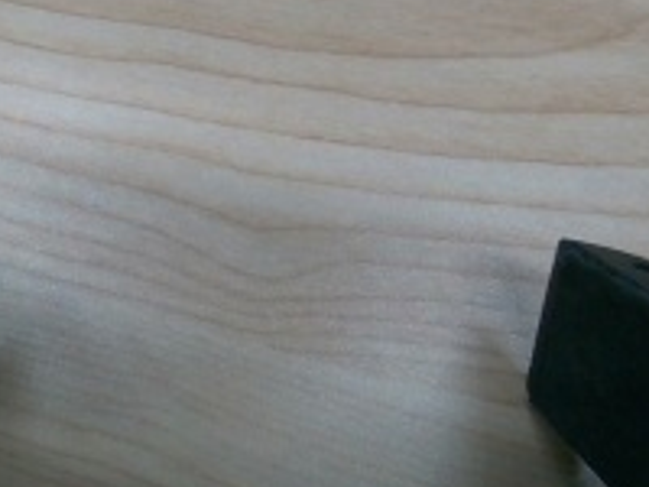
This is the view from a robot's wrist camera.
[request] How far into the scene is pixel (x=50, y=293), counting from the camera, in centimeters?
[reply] The depth is 10.1 cm.
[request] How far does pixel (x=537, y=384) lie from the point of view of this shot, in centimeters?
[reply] About 10.6 cm.
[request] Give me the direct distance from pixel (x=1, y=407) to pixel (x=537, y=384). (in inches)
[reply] About 2.9 in.
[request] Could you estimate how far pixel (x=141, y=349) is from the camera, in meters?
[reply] Maybe 0.100 m.
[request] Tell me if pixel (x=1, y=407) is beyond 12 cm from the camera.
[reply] No.
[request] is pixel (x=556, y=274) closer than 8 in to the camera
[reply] Yes.
